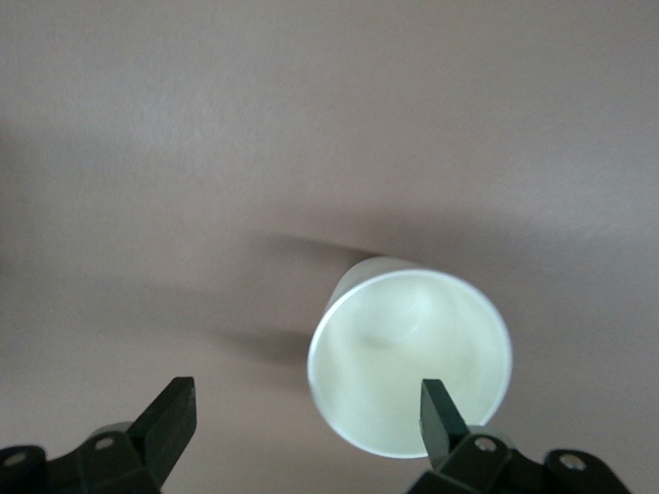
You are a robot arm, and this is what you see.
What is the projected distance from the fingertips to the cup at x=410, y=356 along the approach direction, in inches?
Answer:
2
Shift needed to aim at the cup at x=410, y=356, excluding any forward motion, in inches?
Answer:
2 to the right / 0 up
